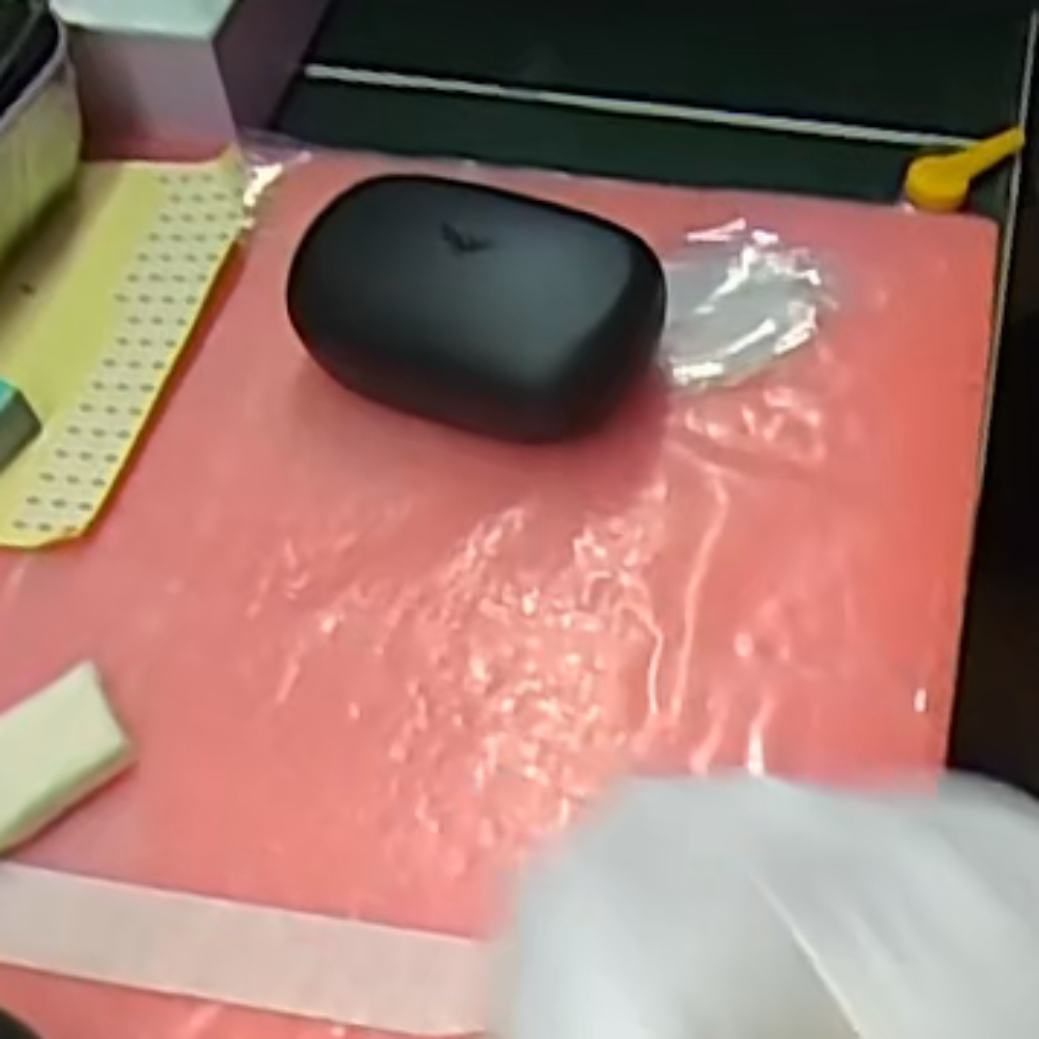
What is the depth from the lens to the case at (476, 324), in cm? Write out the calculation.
Edges: (292, 255), (653, 356)
Real size across the view ≈ 8.7 cm
Size in pixels = √((653 - 292)² + (356 - 255)²) = 375 px
Focal length ≈ 1650 px
Distance = focal length · real size / size in pixels = 1650 · 8.7 / 375 = 38.3 cm
